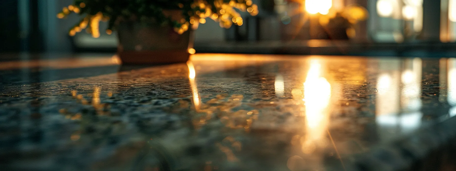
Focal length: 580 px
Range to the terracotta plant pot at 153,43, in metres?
0.987m.

